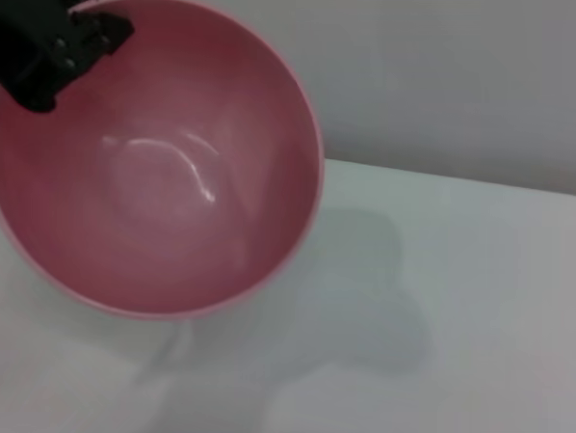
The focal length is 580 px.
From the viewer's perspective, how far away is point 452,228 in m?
0.426

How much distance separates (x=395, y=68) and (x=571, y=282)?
0.198 m

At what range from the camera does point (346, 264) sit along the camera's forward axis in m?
0.414

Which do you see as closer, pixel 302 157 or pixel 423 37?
pixel 302 157

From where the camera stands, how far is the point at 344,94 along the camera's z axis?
482 mm

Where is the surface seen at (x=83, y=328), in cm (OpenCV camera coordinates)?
(-13.7, 7.5, 39.9)

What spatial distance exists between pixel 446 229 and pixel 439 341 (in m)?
0.094

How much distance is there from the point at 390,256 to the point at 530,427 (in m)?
0.141

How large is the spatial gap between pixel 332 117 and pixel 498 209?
0.160 meters

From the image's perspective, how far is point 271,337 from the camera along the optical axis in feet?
1.250

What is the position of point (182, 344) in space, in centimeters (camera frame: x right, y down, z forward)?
(-6.9, 8.3, 38.3)

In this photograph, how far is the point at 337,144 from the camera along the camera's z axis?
1.719ft

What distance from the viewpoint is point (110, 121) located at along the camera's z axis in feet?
0.985

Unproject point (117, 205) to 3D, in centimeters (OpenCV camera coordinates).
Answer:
(-8.7, -0.5, 30.2)

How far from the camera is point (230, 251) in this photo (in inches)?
12.04

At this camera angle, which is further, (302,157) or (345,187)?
(345,187)

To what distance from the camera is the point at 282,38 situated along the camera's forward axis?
0.464 meters

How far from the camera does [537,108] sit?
42.4cm

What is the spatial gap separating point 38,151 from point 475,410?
27.0 centimetres

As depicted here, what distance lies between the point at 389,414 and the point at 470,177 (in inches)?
9.26
